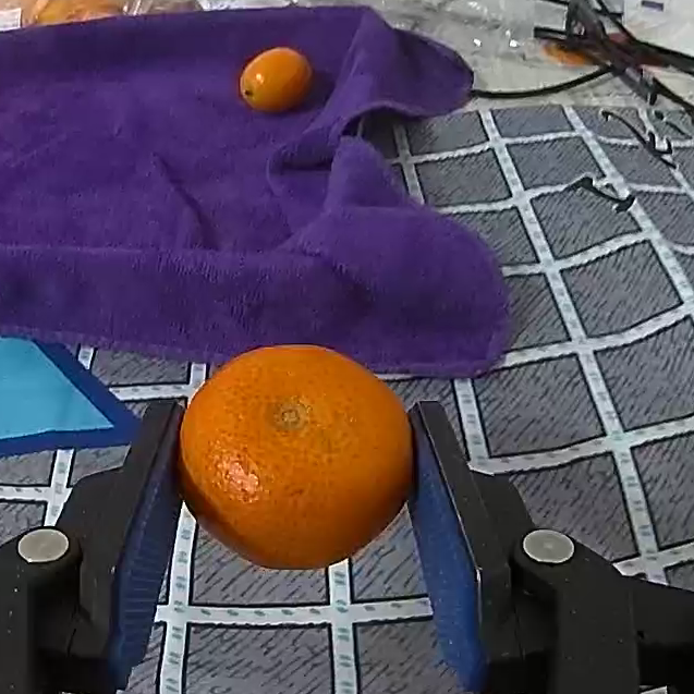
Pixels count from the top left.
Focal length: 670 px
If the two vertical halves of the frame changed places, would the part of the purple towel @ [120, 205] be found to the left of the centre line? no
Should a planner that only sees the right half of the picture be able to grasp the purple towel @ [120, 205]? no
